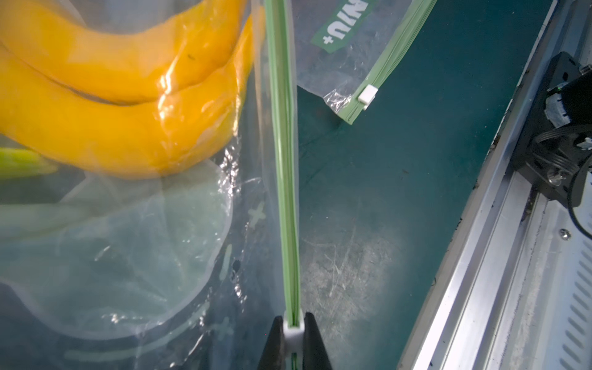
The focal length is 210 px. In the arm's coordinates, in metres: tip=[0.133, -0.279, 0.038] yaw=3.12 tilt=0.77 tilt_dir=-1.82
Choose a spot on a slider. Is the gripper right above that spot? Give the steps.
Slider: at (292, 331)
Going straight down, the gripper lands at: (293, 308)
Offset right in the picture ≈ -0.003 m
Offset up in the picture ≈ -0.005 m
Picture right, in the arm's axes = (cos(yaw), sin(yaw)) = (cos(3.12), sin(3.12)) = (-1.000, 0.022)
Picture up, in the arm's axes = (-sin(yaw), cos(yaw)) = (-0.022, -1.000)
Move = offset right × picture right + offset up × picture up = -0.003 × (-1.000, 0.022) + (-0.005) × (-0.022, -1.000) = (0.003, 0.005) m
New position = tip + move = (0.133, -0.279) + (0.003, 0.005) = (0.136, -0.274) m
Distance to move = √(0.003² + 0.005²) = 0.006 m
Lined up (within 0.02 m)? 0.006 < 0.02, so yes
